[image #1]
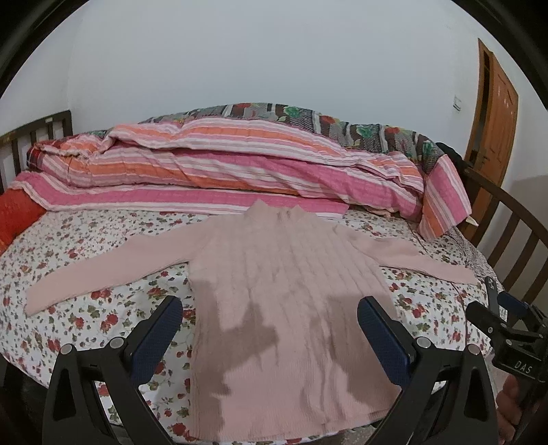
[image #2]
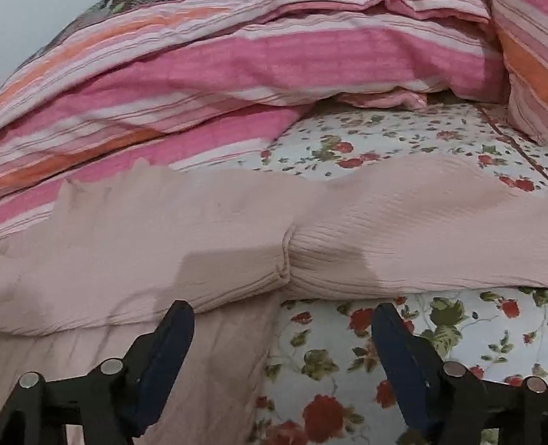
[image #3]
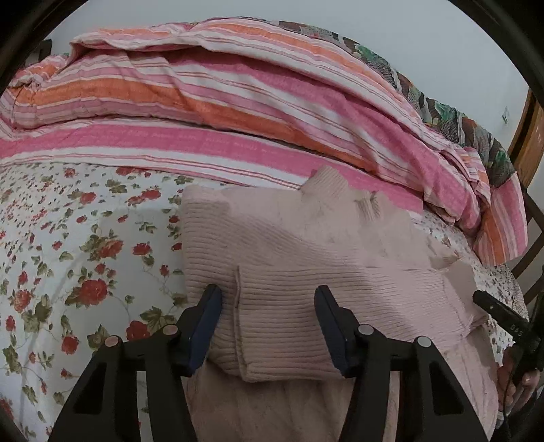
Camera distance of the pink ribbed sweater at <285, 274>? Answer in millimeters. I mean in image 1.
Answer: 361
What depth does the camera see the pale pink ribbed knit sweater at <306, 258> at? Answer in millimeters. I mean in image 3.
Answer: 142
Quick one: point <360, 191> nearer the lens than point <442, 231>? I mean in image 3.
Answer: Yes.
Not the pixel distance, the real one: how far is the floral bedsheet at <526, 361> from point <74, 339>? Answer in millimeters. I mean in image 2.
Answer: 243
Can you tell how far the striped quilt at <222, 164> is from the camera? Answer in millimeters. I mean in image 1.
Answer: 529
